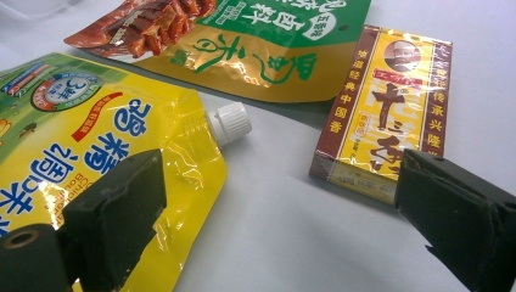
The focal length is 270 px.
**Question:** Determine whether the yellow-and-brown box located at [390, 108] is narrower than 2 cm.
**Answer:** no

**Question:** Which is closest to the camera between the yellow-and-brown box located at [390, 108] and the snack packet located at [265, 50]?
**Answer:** the yellow-and-brown box

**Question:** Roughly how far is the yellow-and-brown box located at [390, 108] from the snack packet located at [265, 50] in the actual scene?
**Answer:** Looks like 0.100 m.

